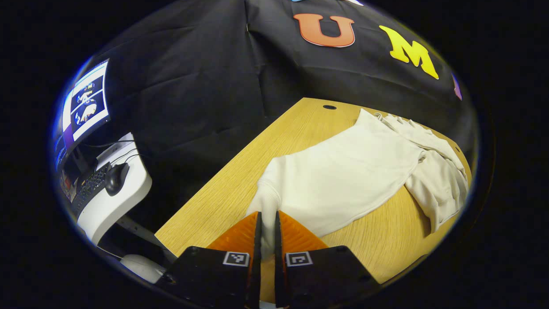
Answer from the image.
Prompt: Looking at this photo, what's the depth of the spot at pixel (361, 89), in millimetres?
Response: It's about 485 millimetres away.

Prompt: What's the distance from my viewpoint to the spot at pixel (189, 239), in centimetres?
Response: About 12.4 centimetres.

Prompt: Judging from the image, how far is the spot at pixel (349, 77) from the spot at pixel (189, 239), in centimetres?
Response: Estimated: 76.1 centimetres.

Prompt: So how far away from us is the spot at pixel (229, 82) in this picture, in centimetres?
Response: I'd estimate 55.4 centimetres.

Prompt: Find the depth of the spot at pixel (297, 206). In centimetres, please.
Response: Approximately 15.8 centimetres.

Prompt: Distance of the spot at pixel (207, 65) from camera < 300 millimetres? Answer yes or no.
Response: No.

